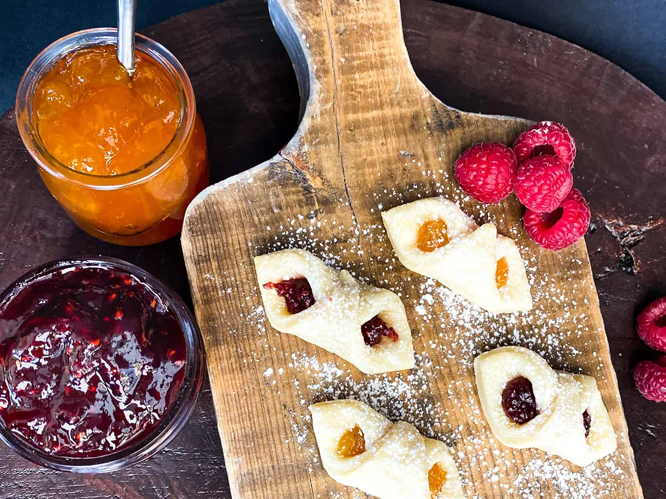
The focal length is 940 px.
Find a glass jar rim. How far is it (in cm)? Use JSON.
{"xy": [97, 41], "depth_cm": 30.1}
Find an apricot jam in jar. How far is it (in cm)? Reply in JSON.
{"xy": [114, 136], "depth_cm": 29.0}
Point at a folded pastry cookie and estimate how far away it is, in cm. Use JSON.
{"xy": [334, 310], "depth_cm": 32.3}
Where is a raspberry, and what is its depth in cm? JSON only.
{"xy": [559, 223], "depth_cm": 33.2}
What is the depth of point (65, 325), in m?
0.300
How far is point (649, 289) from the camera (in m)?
0.366
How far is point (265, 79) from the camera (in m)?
0.360
